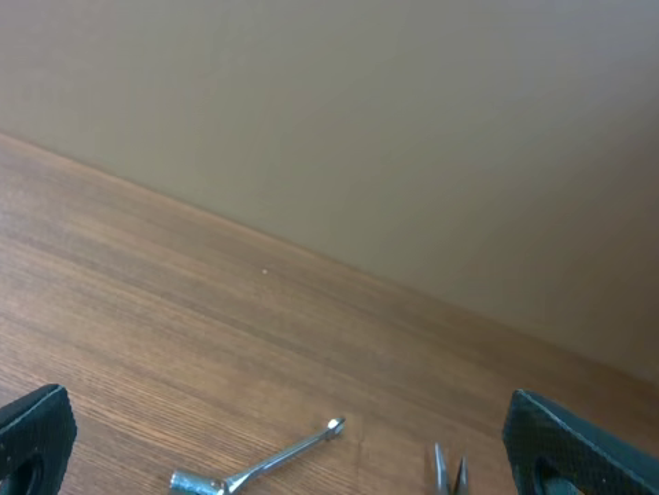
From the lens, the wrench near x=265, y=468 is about twelve inches away.
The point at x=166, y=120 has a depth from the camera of twenty-three inches.
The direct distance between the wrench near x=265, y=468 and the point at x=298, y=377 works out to four inches.
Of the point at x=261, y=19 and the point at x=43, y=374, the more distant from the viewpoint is the point at x=261, y=19.
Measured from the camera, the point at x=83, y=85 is twenty-three inches away.
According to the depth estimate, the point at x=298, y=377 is sixteen inches from the camera.
